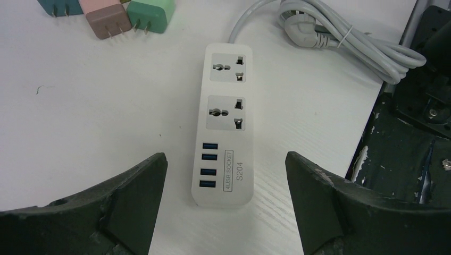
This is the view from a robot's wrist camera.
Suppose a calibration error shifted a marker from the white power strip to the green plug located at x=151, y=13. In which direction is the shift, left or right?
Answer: Left.
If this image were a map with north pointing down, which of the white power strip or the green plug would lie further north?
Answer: The white power strip.
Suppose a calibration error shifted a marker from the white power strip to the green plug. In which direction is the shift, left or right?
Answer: Left.
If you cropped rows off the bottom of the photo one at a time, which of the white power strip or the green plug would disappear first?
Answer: The white power strip.
